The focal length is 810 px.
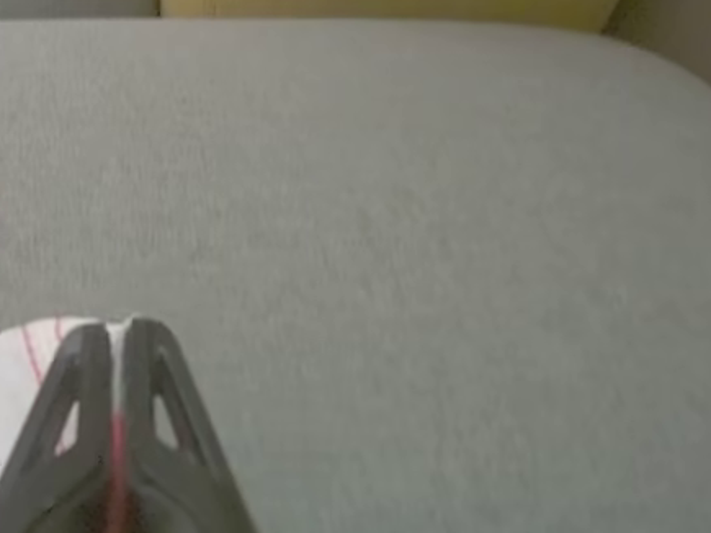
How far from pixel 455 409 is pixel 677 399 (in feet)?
0.269

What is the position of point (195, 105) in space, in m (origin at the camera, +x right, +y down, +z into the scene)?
(-0.071, -0.074, 0.365)

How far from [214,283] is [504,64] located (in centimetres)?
23.2

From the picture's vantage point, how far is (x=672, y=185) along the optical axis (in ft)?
1.352

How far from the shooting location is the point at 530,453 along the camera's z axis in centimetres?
29.0

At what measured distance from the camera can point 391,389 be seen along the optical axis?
0.290 m

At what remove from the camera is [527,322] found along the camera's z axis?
0.327 metres

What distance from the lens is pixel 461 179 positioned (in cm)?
37.3

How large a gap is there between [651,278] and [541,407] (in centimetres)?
8.9

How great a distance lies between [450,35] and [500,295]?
7.72 inches

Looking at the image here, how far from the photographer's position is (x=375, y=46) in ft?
1.461

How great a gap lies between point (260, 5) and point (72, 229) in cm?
28.8

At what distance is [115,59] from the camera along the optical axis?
381mm

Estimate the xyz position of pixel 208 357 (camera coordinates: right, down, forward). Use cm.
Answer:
(-5.0, 3.1, 27.7)

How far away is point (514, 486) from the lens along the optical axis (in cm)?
28.1

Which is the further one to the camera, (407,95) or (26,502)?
(407,95)

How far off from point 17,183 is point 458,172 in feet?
0.620

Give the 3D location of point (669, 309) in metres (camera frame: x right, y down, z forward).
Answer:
(0.115, 0.017, 0.353)

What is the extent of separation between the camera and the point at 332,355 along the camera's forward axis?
0.958ft
